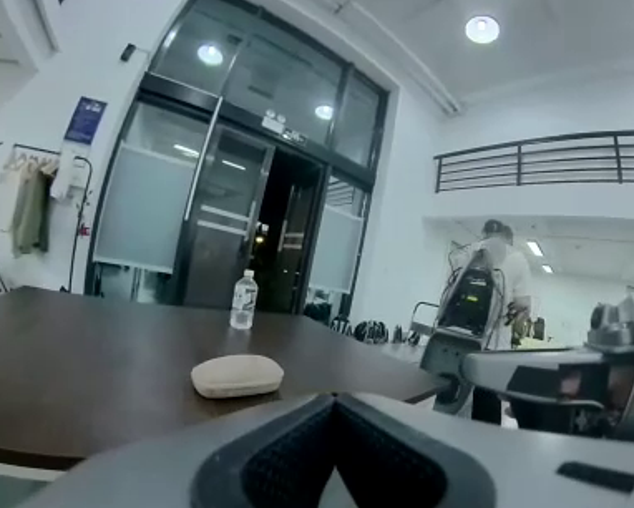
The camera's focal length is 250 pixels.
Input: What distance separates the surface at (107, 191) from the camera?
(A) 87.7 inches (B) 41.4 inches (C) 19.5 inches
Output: A
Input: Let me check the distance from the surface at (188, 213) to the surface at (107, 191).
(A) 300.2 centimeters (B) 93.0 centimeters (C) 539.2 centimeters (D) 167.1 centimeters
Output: B
